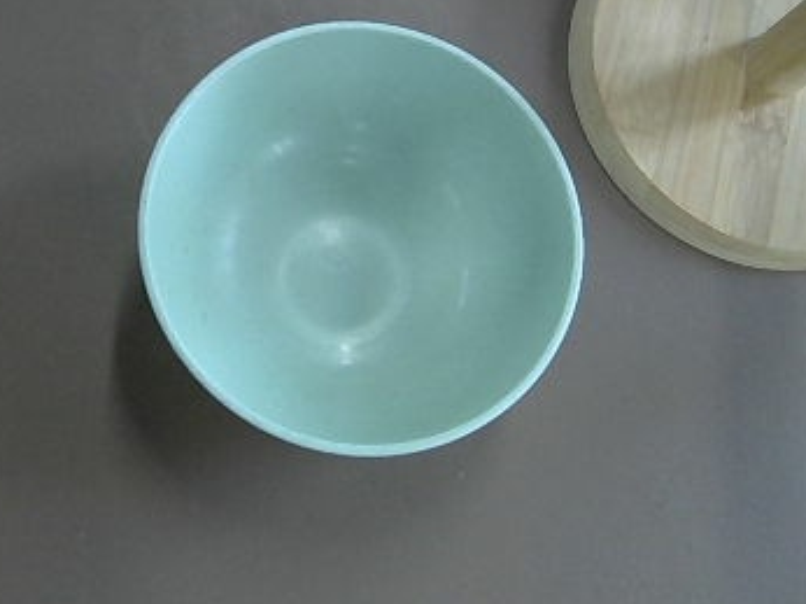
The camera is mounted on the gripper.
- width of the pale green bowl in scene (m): 0.132
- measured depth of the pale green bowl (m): 0.367
